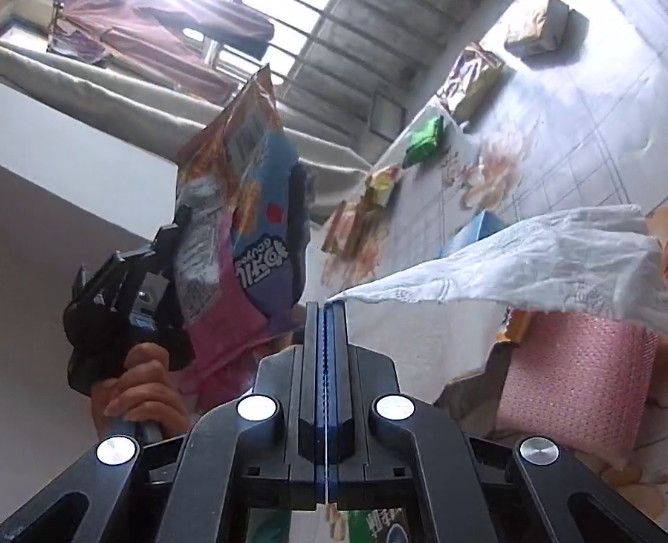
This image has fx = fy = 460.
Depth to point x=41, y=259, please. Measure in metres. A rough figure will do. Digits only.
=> 1.11
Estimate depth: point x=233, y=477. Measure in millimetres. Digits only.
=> 68
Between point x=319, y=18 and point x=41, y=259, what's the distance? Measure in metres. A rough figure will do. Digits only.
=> 1.64
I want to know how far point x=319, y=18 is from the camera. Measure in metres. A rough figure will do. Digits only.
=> 1.95
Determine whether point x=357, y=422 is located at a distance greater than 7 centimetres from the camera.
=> yes
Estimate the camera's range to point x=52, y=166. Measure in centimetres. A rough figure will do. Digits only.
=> 100
